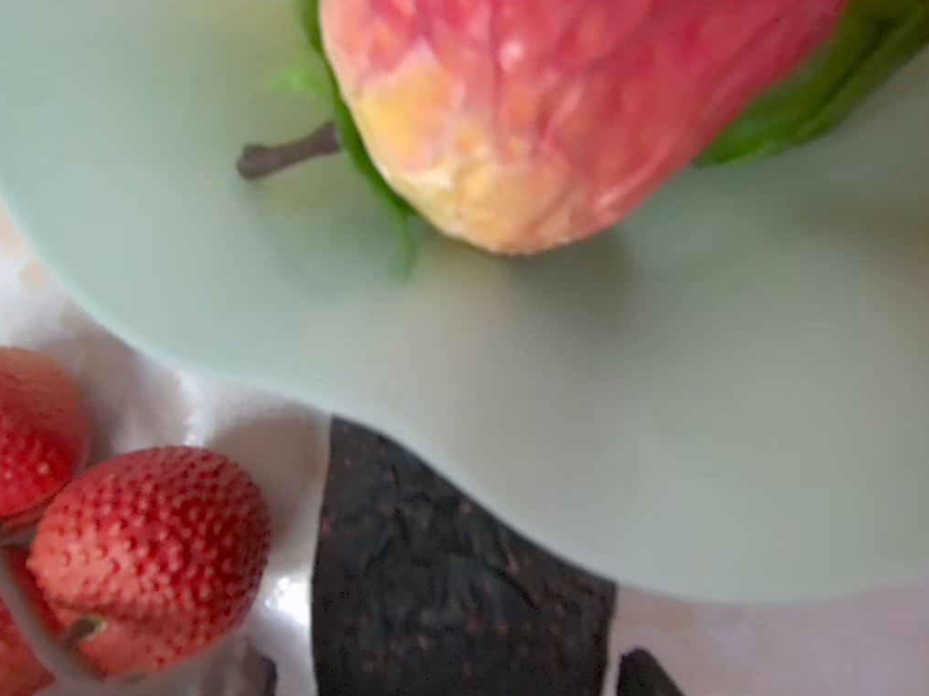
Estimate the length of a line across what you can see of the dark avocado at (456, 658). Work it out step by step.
Physical span ~ 4.0 cm
Edges: (313, 641), (603, 676)
Apparent span = sqrt((603 - 313)**2 + (676 - 641)**2) = 292 px
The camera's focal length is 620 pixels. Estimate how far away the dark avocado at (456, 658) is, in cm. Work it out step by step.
Distance = focal length * physical span / apparent span = 620 * 4.0 / 292 = 8.5 cm
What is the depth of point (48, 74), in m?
0.078
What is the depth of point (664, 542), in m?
0.068
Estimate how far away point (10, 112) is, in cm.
7.5
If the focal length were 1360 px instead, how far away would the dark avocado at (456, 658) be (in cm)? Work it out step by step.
Distance = focal length * physical span / apparent span = 1360 * 4.0 / 292 = 18.6 cm
